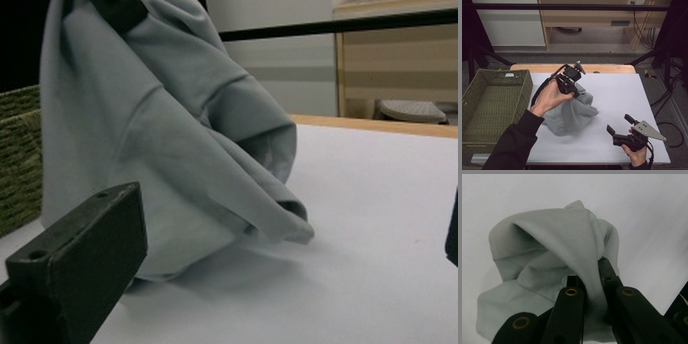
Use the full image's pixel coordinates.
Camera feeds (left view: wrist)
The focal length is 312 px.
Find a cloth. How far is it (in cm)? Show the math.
Pixel: (163, 143)
Endpoints: (44, 141), (295, 138)
Apparent size = sqrt((295 - 44)**2 + (141 - 138)**2) = 251 px
Actual size ~ 17.7 cm
Depth = focal length * actual size / apparent size = 312 * 17.7 / 251 = 22.0 cm
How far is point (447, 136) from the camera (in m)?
0.456
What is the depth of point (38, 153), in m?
0.374
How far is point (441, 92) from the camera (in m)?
1.323
